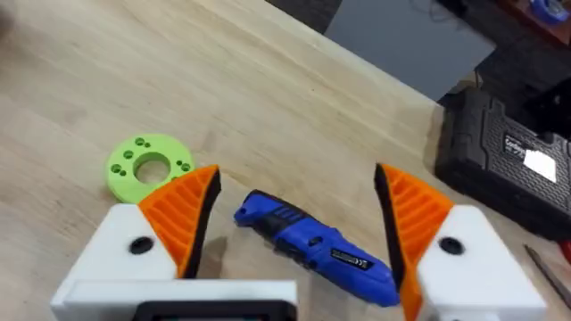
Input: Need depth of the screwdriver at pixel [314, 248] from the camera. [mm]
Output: ~347 mm
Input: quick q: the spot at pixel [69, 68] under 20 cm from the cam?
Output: no
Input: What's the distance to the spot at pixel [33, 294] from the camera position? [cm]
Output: ~29.1 cm
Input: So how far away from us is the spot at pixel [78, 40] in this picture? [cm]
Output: ~41.8 cm
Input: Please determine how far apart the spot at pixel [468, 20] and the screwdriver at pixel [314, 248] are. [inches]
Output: ~52.6 in
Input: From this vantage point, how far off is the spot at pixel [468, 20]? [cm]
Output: ~129.7 cm
